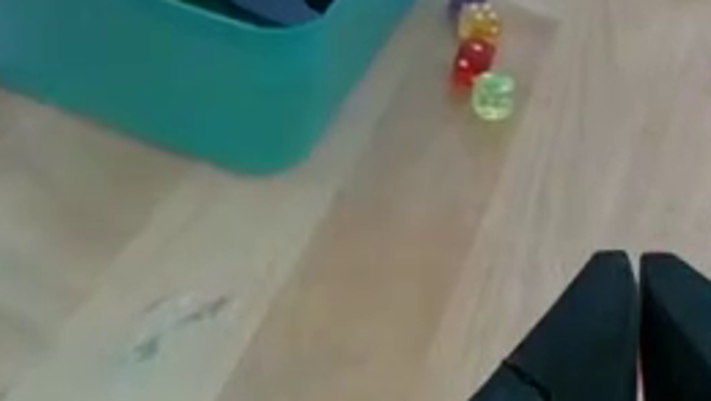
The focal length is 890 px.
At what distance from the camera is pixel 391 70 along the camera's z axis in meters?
0.348

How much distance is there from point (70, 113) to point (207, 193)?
56 mm

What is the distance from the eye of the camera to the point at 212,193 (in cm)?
29.8

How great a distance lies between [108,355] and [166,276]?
0.028 meters

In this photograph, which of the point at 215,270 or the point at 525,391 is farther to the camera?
the point at 215,270

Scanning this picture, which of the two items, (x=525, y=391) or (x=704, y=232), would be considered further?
(x=704, y=232)

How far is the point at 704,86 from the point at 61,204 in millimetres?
248

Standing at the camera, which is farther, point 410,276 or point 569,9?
point 569,9

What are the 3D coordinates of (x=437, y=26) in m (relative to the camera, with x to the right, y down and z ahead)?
(0.034, -0.072, 0.368)

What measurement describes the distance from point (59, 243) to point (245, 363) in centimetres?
6.7

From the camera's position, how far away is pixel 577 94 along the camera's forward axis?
34.9 centimetres

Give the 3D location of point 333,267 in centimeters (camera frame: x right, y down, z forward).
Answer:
(-0.5, 2.0, 28.2)

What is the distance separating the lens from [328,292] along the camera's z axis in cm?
27.6

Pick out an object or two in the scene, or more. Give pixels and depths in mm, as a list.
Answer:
- tiny beads (470, 59): 340 mm

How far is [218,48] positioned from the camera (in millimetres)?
262

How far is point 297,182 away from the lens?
0.303 meters

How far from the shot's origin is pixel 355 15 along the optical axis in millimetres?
283

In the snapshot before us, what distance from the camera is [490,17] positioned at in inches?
14.10
